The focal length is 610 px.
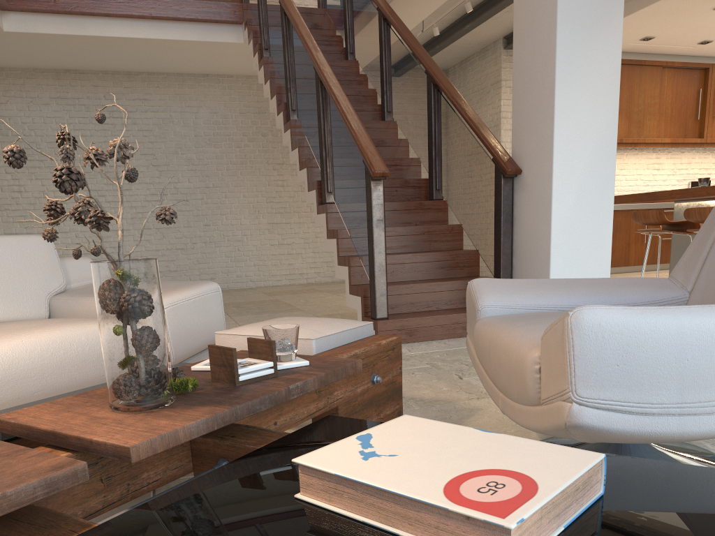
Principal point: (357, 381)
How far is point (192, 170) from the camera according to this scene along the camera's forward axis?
8.34 metres

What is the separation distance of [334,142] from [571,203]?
173 cm

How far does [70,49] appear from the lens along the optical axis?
6.86 meters

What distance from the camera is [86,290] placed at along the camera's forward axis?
2.73 m

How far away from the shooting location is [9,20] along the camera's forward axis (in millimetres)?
6199

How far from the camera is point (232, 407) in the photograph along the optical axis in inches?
44.7

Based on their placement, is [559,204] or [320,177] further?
[320,177]

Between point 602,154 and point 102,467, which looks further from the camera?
point 602,154

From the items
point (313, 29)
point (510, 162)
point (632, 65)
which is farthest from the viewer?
point (632, 65)

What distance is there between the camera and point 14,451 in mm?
947

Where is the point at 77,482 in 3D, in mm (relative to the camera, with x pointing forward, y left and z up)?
(876, 402, -146)

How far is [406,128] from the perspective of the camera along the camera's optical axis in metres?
5.28

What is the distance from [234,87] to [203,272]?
253 cm

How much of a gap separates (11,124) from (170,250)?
236 centimetres

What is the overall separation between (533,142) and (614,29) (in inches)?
28.5

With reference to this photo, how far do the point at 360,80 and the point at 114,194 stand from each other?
3.85 m

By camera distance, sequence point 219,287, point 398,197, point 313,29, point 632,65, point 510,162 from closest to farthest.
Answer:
1. point 219,287
2. point 510,162
3. point 398,197
4. point 313,29
5. point 632,65

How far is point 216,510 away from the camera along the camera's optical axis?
0.80m

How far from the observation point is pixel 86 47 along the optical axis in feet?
22.4

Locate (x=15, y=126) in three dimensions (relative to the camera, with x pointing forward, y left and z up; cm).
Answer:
(759, 427, 318)

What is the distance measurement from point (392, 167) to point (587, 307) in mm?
4293

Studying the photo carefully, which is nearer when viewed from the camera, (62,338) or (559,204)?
(62,338)

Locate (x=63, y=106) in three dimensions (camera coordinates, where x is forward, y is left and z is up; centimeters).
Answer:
(770, 372, 348)
